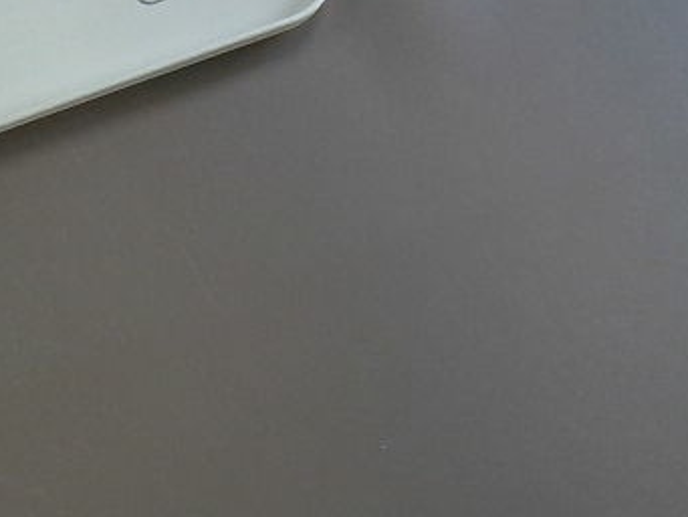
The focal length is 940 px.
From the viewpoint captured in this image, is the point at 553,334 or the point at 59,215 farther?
the point at 553,334

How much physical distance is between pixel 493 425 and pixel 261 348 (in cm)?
10.2

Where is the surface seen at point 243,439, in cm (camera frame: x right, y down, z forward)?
(-4.1, 7.3, 37.5)

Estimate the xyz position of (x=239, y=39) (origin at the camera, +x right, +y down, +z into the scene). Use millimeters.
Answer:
(-46, -94, 414)

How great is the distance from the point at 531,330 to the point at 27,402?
0.700 ft

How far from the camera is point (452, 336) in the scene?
40.3 centimetres

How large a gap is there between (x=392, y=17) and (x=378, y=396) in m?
0.172

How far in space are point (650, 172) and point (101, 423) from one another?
0.871 ft

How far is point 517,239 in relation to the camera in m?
0.420

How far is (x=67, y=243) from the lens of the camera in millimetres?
383

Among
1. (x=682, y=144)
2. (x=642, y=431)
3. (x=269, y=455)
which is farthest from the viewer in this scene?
(x=682, y=144)

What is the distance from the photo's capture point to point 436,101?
43.1 centimetres

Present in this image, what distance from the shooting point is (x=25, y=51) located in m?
0.400

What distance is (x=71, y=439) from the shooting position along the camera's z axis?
362 mm

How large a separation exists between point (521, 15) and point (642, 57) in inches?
2.33

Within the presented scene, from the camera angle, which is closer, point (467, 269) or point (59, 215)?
point (59, 215)

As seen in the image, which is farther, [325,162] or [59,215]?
[325,162]

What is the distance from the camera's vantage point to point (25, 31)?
1.322 feet

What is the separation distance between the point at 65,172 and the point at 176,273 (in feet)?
0.209

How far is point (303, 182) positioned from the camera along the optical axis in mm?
409

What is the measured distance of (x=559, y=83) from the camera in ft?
1.457

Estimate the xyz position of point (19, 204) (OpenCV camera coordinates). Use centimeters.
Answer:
(-13.5, -2.3, 38.4)

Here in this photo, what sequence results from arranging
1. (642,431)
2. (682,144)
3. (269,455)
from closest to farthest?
(269,455) → (642,431) → (682,144)
